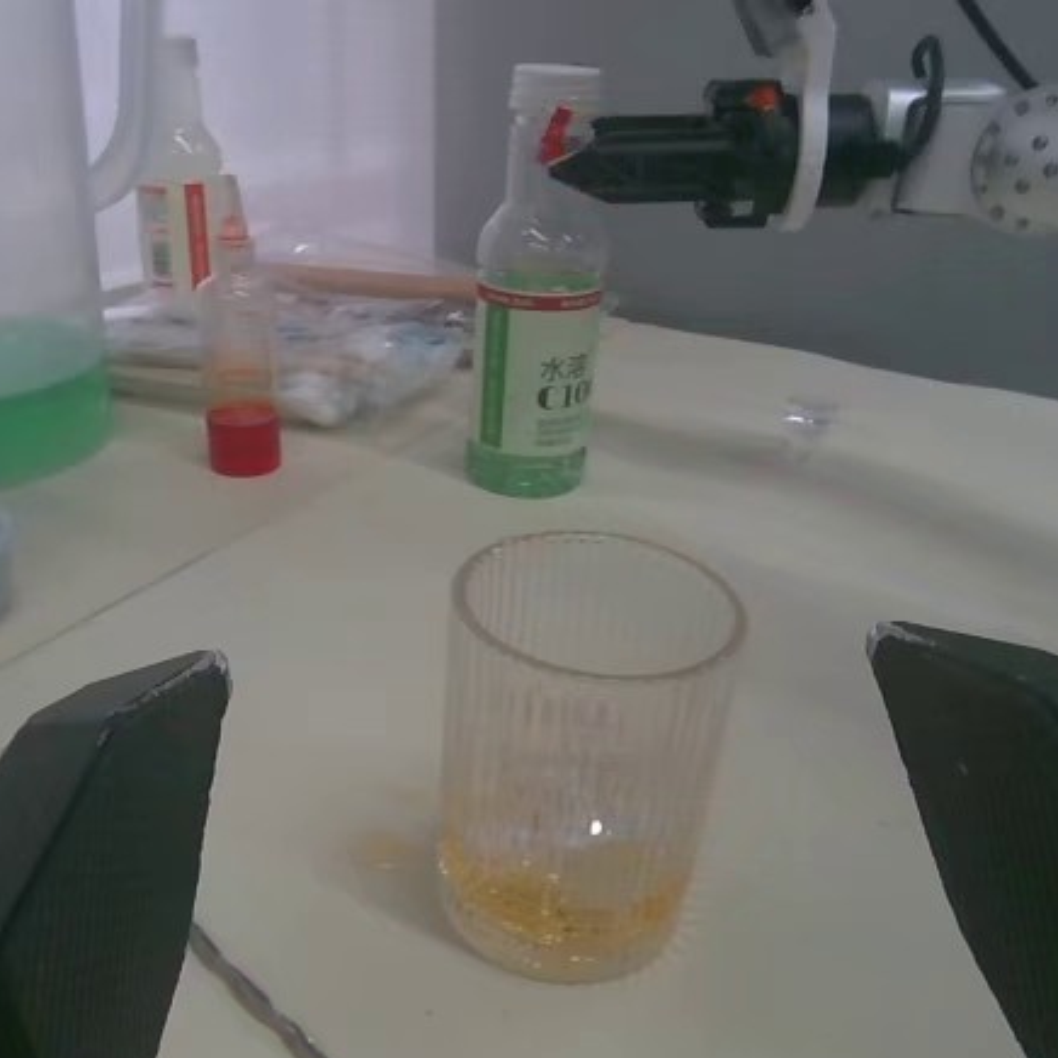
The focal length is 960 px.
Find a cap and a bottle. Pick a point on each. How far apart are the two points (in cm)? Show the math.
Cap: at (542, 86), depth ≈ 40.8 cm
Bottle: at (542, 243), depth ≈ 43.1 cm
Difference across the image ≈ 6.0 cm
Depth difference = 43.1 − 40.8 = 2.3 cm
Distance = √(difference across the image² + depth difference²) = √(6.0² + 2.3²) = 6.4 cm
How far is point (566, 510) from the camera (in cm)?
47.6
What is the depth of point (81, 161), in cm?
45.5
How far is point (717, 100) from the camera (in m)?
0.425
